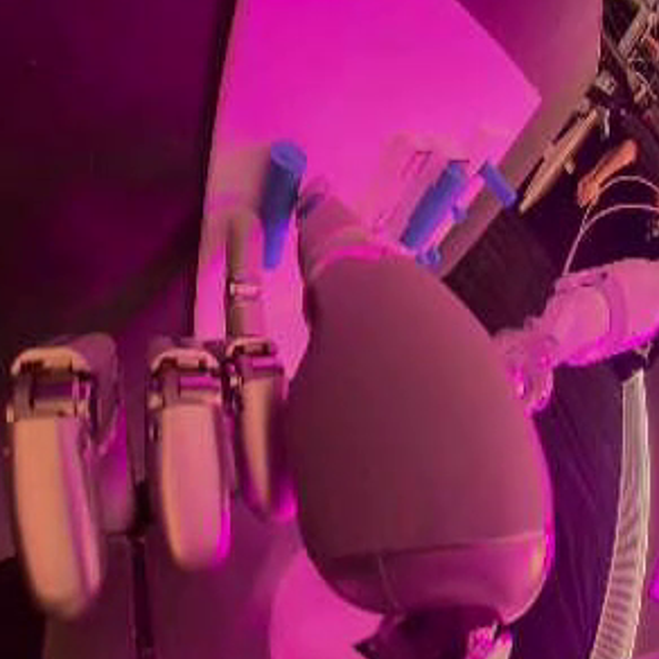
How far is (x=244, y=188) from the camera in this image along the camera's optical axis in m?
0.11

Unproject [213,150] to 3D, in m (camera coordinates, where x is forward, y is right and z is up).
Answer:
(0.093, -0.040, 0.050)

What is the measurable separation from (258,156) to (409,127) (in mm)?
96

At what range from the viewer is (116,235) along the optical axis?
0.303 feet

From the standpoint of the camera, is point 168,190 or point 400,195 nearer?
point 168,190

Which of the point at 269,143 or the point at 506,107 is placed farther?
the point at 506,107

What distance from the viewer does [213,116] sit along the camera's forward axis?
0.279ft

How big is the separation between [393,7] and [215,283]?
129 millimetres

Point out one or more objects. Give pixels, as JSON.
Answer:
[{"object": "peg", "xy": [283, 204]}]

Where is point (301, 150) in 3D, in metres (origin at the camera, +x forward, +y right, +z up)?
(0.111, -0.010, 0.057)

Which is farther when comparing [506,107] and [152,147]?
[506,107]

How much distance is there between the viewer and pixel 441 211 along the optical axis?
0.20 m

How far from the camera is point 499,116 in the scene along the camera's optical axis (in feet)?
0.75

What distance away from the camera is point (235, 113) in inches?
3.43

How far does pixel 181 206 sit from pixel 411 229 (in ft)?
0.52

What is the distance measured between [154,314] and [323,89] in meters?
0.12

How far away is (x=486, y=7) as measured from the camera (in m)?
0.12

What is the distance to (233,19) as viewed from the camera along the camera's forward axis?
6.4 cm
